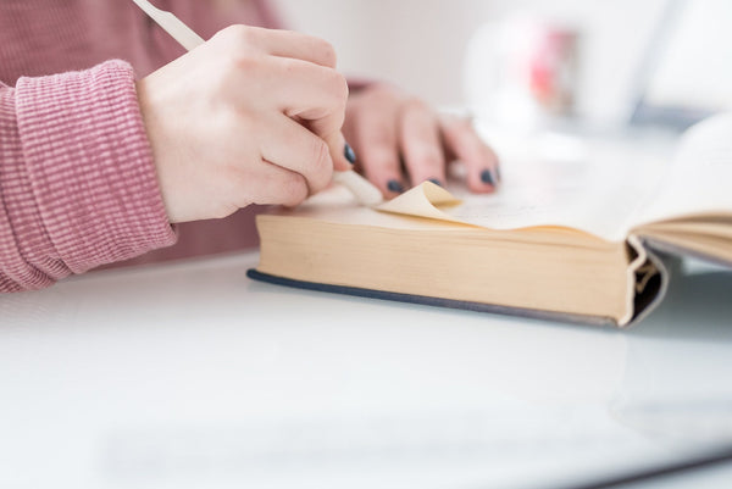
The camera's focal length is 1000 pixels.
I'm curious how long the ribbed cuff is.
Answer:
about 9.0 centimeters
